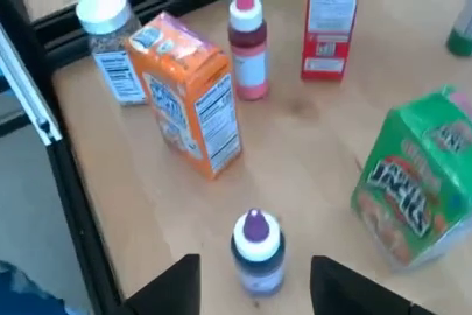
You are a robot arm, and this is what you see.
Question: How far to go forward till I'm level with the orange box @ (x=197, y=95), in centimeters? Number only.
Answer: 17.2

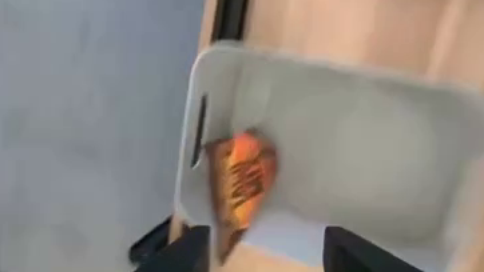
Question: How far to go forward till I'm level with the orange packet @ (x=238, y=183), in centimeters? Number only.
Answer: 19.0

